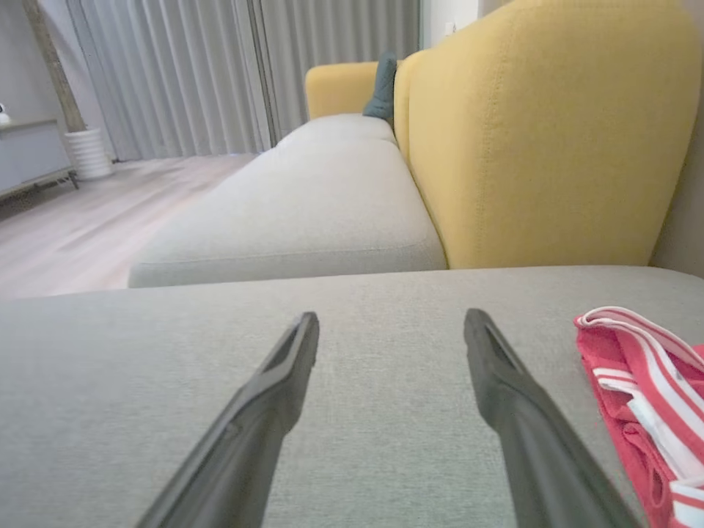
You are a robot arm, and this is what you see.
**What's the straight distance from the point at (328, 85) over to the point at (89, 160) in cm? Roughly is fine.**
It comes to 200 cm.

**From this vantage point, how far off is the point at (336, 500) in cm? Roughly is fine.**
Depth: 19 cm.

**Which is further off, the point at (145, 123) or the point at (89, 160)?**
The point at (145, 123) lies farther out.

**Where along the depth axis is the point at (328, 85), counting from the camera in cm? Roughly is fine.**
Its depth is about 265 cm.

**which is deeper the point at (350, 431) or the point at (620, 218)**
The point at (620, 218) is more distant.

